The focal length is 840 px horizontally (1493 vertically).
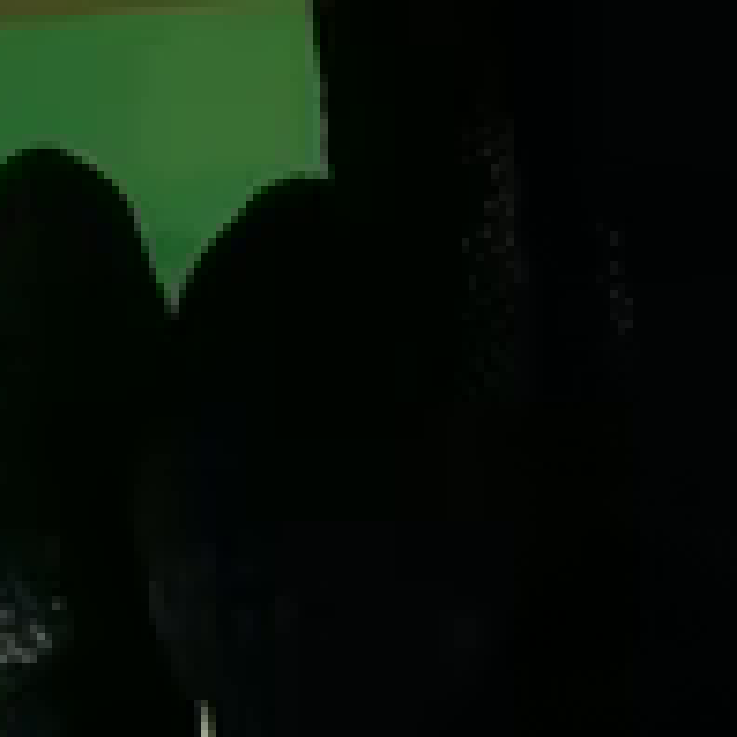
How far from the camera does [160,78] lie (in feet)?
1.384

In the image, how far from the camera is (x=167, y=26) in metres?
0.416

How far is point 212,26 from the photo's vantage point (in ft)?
1.393

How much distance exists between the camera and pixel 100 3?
14.76 inches

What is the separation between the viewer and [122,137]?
42.2 centimetres

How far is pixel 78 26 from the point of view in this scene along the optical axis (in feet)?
1.319
